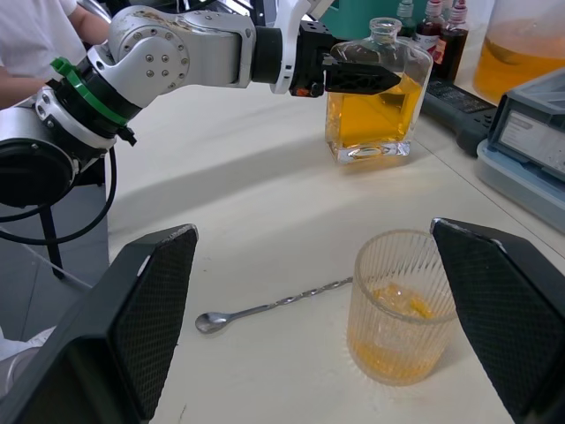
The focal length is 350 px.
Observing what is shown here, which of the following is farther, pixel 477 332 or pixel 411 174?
pixel 411 174

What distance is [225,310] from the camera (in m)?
0.293

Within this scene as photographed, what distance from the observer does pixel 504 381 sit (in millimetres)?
72

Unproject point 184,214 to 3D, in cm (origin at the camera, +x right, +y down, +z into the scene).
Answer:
(-10.8, 0.6, 38.0)

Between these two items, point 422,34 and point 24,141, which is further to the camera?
point 422,34

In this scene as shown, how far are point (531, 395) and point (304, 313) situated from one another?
0.232 meters

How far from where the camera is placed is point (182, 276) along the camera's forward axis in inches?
3.47

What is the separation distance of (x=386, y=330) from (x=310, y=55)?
0.236 metres

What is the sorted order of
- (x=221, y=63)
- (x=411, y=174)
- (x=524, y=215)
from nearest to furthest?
(x=221, y=63)
(x=524, y=215)
(x=411, y=174)

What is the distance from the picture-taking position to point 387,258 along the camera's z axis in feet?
0.776

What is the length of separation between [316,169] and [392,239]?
21.3cm

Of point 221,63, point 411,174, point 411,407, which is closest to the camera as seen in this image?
point 411,407

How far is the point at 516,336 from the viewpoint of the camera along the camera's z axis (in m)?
0.067

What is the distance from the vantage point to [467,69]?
1.877 ft

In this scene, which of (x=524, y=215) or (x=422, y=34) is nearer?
(x=524, y=215)

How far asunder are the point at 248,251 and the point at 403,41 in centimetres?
26.6

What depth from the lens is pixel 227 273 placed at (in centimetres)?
32.1

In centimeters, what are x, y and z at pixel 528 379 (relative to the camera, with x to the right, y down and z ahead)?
(4.7, 3.3, 6.5)

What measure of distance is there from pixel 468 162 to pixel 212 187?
12.30 inches

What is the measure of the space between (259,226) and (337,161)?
0.404 feet

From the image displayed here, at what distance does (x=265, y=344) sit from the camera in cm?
27.0

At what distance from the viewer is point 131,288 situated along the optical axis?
6.3 centimetres

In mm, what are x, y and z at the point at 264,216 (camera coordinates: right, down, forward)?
(-19, 9, 372)
